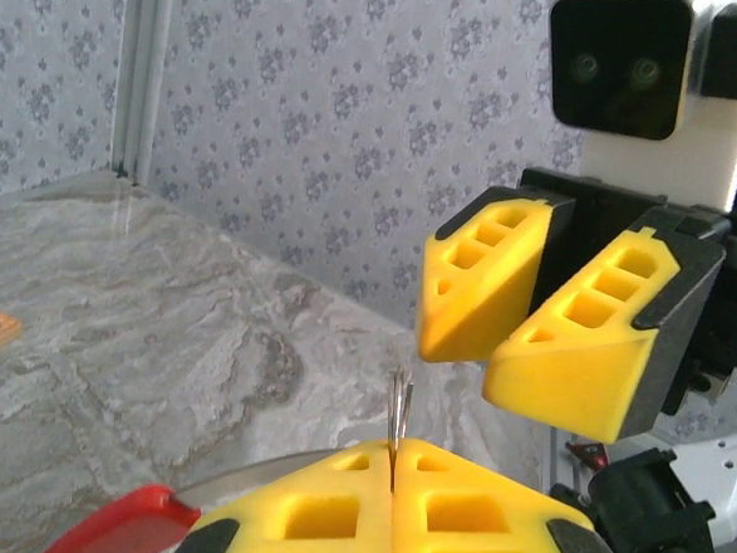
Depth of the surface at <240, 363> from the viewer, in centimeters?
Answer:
52.4 cm
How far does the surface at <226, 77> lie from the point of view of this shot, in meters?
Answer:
0.714 m
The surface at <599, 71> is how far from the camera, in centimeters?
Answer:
14.9 cm
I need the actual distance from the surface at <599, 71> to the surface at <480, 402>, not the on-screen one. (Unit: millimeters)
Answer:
517 mm
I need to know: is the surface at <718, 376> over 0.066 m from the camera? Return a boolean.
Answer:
True
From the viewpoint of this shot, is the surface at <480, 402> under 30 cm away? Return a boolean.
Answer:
False
